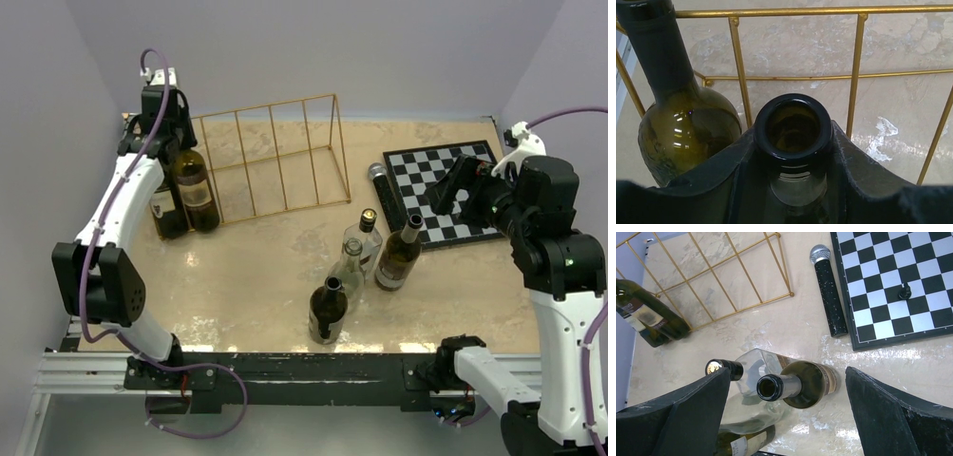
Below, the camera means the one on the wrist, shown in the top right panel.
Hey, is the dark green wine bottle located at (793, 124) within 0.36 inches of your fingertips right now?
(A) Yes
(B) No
B
